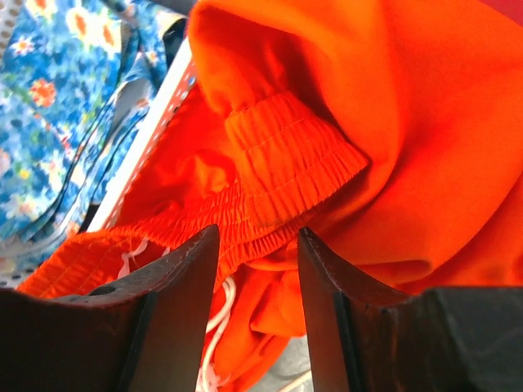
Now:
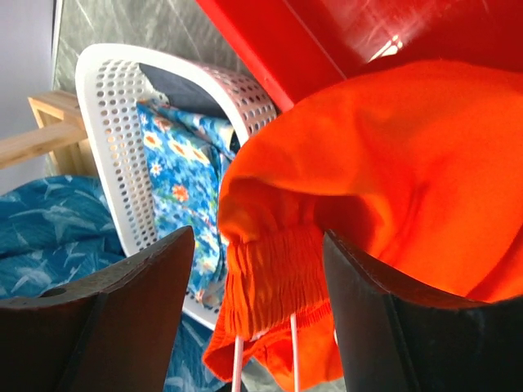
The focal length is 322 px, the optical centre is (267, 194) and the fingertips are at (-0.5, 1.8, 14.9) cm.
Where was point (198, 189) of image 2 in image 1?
[77, 94]
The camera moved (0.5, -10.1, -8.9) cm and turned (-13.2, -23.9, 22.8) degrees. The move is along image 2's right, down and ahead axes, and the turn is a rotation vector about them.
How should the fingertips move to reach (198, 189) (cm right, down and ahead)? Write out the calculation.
Match in image 1: (77, 94)
Lens distortion: small
Corrected for the turn = (77, 94) rotated by (13.2, 23.9, -22.8) degrees = (186, 83)
Shift in y = 83 − 189 = -106 px
Pixels from centre = 83 − 194 = -111 px
Depth = (focal length × move down − pixels from centre × move ahead) / shift = (322 × (-10.1) − (-111) × (-8.9)) / (-106) = (-3252.2 − 987.9) / (-106) = -4240.1 / (-106) = 40.0 cm
Right of the camera = (x − centre x) × depth / focal length = (198 − 267) × 40.0 / 322 = -8.6 cm
Down from the camera = (y − centre y) × depth / focal length = (189 − 194) × 40.0 / 322 = -0.6 cm
Offset = (right, down, depth) − fingertips = (-8.6, -0.6, 40.0) − (-0.5, 1.8, 14.9) = (-8.1, -2.4, 25.1) cm
Between the fingers? no
